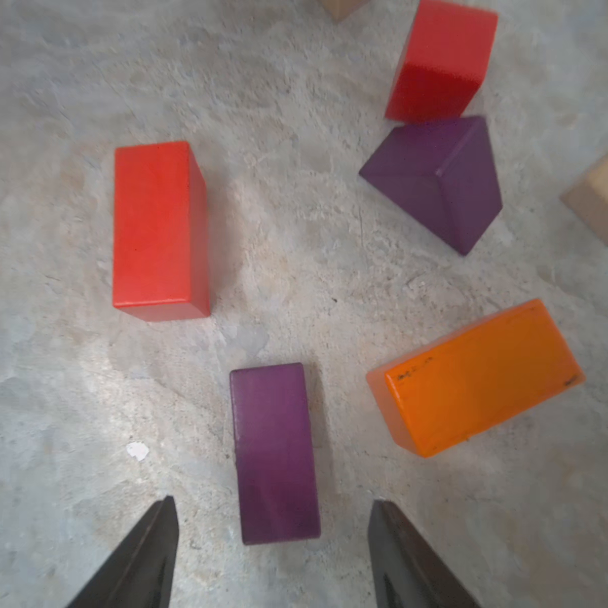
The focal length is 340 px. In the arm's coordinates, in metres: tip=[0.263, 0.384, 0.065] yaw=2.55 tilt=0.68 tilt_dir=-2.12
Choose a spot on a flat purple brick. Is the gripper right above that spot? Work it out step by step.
Flat purple brick: at (274, 452)
Spot straight below the gripper: (281, 481)
Offset right in the image ≈ -0.003 m
Offset up in the image ≈ 0.009 m
Image right, in the arm's axes = (cos(yaw), sin(yaw)) = (cos(2.55), sin(2.55)) = (-0.830, 0.558)
Image up, in the arm's axes = (-sin(yaw), cos(yaw)) = (-0.558, -0.830)
Move = offset right * image right + offset up * image up = -0.003 * (-0.830, 0.558) + 0.009 * (-0.558, -0.830) = (-0.003, -0.009) m
Goal = tip + move = (0.263, 0.384) + (-0.003, -0.009) = (0.260, 0.375) m
Distance to move = sqrt((-0.003)^2 + (-0.009)^2) = 0.009 m
Lined up (within 0.02 m)? 0.009 < 0.02, so yes
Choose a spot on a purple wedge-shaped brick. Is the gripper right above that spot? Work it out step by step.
Purple wedge-shaped brick: at (440, 179)
Spot straight below the gripper: (281, 481)
Offset right in the image ≈ 0.058 m
Offset up in the image ≈ 0.102 m
Image right, in the arm's axes = (cos(yaw), sin(yaw)) = (cos(2.55), sin(2.55)) = (-0.830, 0.558)
Image up, in the arm's axes = (-sin(yaw), cos(yaw)) = (-0.558, -0.830)
Move = offset right * image right + offset up * image up = 0.058 * (-0.830, 0.558) + 0.102 * (-0.558, -0.830) = (-0.105, -0.052) m
Goal = tip + move = (0.263, 0.384) + (-0.105, -0.052) = (0.158, 0.332) m
Distance to move = sqrt((-0.105)^2 + (-0.052)^2) = 0.117 m
Lined up (within 0.02 m)? 0.117 >= 0.02, so no
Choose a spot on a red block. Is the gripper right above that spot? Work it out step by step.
Red block: at (158, 232)
Spot straight below the gripper: (281, 481)
Offset right in the image ≈ -0.046 m
Offset up in the image ≈ 0.082 m
Image right, in the arm's axes = (cos(yaw), sin(yaw)) = (cos(2.55), sin(2.55)) = (-0.830, 0.558)
Image up, in the arm's axes = (-sin(yaw), cos(yaw)) = (-0.558, -0.830)
Move = offset right * image right + offset up * image up = -0.046 * (-0.830, 0.558) + 0.082 * (-0.558, -0.830) = (-0.008, -0.094) m
Goal = tip + move = (0.263, 0.384) + (-0.008, -0.094) = (0.255, 0.290) m
Distance to move = sqrt((-0.008)^2 + (-0.094)^2) = 0.094 m
Lined up (within 0.02 m)? 0.094 >= 0.02, so no
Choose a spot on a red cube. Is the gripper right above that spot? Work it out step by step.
Red cube: at (440, 57)
Spot straight below the gripper: (281, 481)
Offset right in the image ≈ 0.061 m
Offset up in the image ≈ 0.147 m
Image right, in the arm's axes = (cos(yaw), sin(yaw)) = (cos(2.55), sin(2.55)) = (-0.830, 0.558)
Image up, in the arm's axes = (-sin(yaw), cos(yaw)) = (-0.558, -0.830)
Move = offset right * image right + offset up * image up = 0.061 * (-0.830, 0.558) + 0.147 * (-0.558, -0.830) = (-0.133, -0.088) m
Goal = tip + move = (0.263, 0.384) + (-0.133, -0.088) = (0.130, 0.296) m
Distance to move = sqrt((-0.133)^2 + (-0.088)^2) = 0.159 m
Lined up (within 0.02 m)? 0.159 >= 0.02, so no
